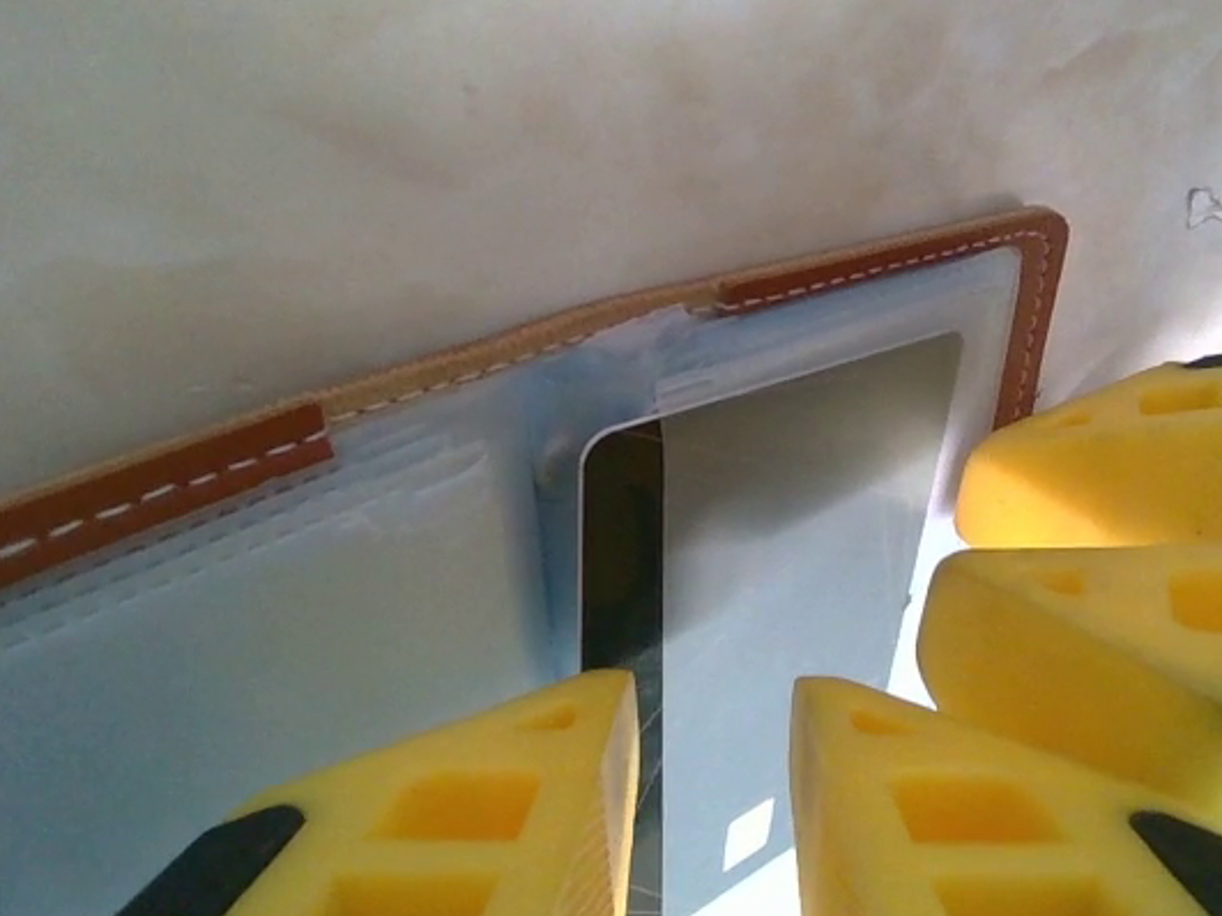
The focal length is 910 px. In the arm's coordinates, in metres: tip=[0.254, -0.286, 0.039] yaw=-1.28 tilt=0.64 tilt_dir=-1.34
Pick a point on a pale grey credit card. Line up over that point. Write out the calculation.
Pale grey credit card: at (795, 518)
Going straight down, the gripper lands at: (637, 633)
Offset right in the image ~ 0.024 m
Offset up in the image ~ 0.005 m
Image right, in the arm's axes = (cos(yaw), sin(yaw)) = (cos(-1.28), sin(-1.28)) = (0.287, -0.958)
Image up, in the arm's axes = (-sin(yaw), cos(yaw)) = (0.958, 0.287)
Move = offset right * image right + offset up * image up = 0.024 * (0.287, -0.958) + 0.005 * (0.958, 0.287) = (0.012, -0.022) m
New position = tip + move = (0.254, -0.286) + (0.012, -0.022) = (0.266, -0.308) m
Distance to move = sqrt(0.012**2 + (-0.022)**2) = 0.025 m
Lined up already (within 0.02 m)? 0.025 >= 0.02, so no
